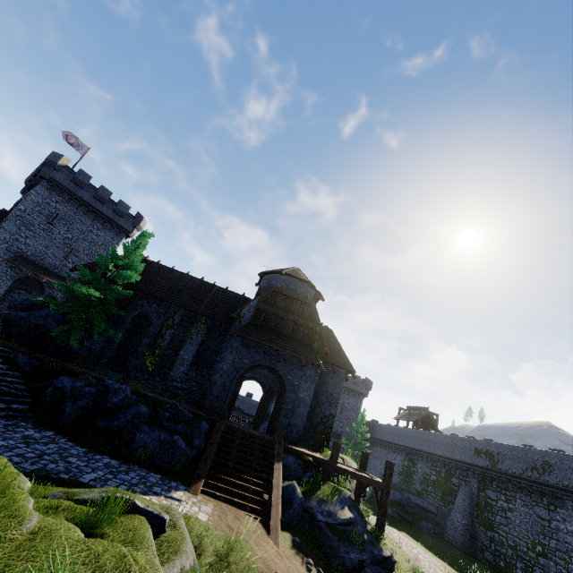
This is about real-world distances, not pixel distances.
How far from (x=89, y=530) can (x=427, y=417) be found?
4980cm

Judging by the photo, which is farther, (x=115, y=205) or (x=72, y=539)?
(x=115, y=205)

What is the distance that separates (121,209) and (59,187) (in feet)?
20.7

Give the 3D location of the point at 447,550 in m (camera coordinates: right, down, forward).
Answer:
(14.24, 23.37, 25.39)

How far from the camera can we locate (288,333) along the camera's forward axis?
1916 centimetres

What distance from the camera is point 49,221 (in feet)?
103

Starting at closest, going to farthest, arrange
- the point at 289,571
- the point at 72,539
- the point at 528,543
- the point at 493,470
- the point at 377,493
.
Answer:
the point at 72,539 → the point at 289,571 → the point at 377,493 → the point at 528,543 → the point at 493,470

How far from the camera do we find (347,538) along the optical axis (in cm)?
1195

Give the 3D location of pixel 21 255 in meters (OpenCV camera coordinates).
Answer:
(-27.36, -3.19, 29.62)

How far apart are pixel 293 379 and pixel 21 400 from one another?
1297cm

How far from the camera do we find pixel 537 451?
25141mm

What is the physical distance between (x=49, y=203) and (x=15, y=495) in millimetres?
37009

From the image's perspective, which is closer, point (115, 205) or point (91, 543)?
point (91, 543)

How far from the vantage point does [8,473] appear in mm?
4574

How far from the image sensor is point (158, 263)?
24000 mm

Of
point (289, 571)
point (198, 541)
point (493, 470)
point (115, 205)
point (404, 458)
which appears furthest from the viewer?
point (404, 458)

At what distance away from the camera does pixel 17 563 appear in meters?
3.41

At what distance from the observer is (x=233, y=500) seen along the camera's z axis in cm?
1031

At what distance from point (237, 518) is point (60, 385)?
9116mm

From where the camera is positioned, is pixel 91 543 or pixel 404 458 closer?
pixel 91 543

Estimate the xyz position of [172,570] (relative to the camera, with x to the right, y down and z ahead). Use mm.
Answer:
(-2219, 5527, 5570)

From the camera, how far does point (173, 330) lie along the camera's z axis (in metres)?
20.7

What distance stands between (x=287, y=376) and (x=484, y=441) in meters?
26.6
